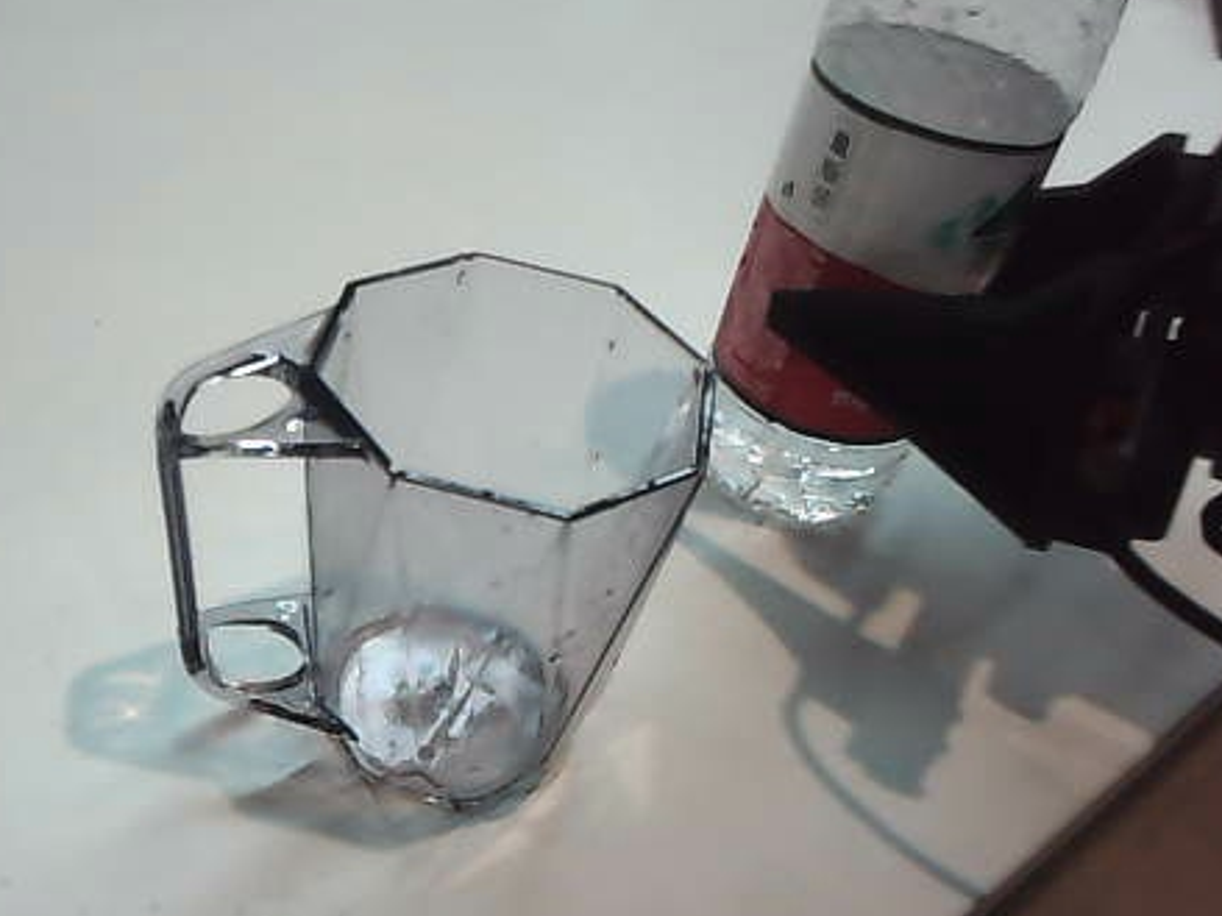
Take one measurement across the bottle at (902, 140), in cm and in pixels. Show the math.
True span ≈ 6.0 cm
Opposite edges: (796, 103), (1035, 188)
Span in the image = √((1035 - 796)² + (188 - 103)²) = 254 px
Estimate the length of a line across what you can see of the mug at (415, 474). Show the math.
True span ≈ 11.2 cm
Opposite edges: (298, 720), (516, 263)
Span in the image = √((516 - 298)² + (720 - 263)²) = 506 px
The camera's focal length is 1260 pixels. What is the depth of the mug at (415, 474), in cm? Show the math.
Depth = focal length × true span / span in the image = 1260 × 11.2 / 506 = 27.9 cm
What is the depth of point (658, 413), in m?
0.258
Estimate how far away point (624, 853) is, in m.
0.285
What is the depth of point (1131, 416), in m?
0.270
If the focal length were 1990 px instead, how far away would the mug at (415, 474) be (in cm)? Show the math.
Depth = focal length × true span / span in the image = 1990 × 11.2 / 506 = 44.0 cm
